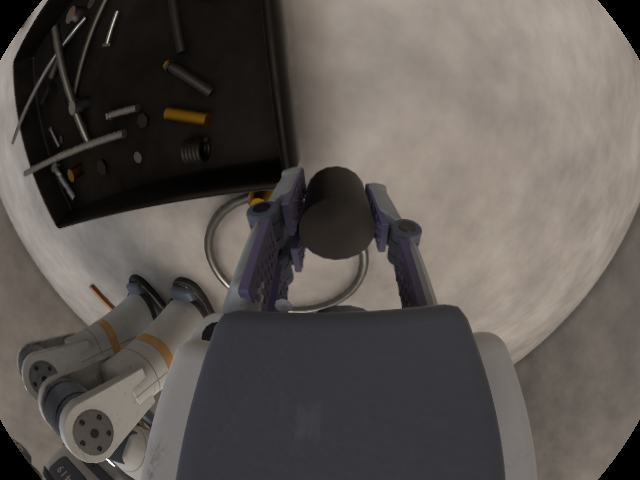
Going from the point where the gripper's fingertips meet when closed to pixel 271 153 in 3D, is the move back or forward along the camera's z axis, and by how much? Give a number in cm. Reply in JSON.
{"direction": "forward", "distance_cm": 10.9}

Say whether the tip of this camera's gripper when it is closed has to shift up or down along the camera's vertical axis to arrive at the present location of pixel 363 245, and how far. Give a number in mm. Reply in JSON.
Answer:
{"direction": "down", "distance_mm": 21}

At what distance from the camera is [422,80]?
18.5cm

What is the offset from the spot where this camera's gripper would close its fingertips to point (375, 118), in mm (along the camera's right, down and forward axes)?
(53, -120, 88)

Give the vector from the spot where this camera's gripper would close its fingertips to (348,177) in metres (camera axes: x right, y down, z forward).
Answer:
(0.007, -0.019, -0.006)

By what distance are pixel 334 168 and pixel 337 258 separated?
0.056 metres

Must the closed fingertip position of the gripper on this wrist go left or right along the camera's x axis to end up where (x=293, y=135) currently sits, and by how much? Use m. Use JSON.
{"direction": "left", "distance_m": 0.036}

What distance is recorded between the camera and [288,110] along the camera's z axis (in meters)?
0.176

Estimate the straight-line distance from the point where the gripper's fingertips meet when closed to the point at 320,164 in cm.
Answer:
14.7

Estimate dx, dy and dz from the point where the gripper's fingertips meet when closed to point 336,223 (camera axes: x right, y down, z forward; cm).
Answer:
(-0.2, 1.0, -2.0)

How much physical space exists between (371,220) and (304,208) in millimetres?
35

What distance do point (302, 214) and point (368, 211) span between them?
3.3 centimetres

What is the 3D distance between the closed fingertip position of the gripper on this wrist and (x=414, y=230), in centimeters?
5.2

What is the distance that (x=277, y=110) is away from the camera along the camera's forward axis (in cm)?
15.9

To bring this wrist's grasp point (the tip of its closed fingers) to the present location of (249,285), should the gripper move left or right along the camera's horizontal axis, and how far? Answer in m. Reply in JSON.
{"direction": "left", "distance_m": 0.030}

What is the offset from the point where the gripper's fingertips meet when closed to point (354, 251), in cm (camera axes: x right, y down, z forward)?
(0.9, 2.4, -0.9)

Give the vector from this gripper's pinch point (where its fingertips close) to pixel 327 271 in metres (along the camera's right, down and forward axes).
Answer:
(0.003, 0.071, 0.240)

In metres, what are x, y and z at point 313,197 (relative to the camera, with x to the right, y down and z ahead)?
(-0.003, -0.022, 0.111)

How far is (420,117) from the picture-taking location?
0.213 meters

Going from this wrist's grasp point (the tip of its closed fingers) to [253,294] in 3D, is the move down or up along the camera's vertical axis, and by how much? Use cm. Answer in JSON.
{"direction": "down", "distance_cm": 3.4}
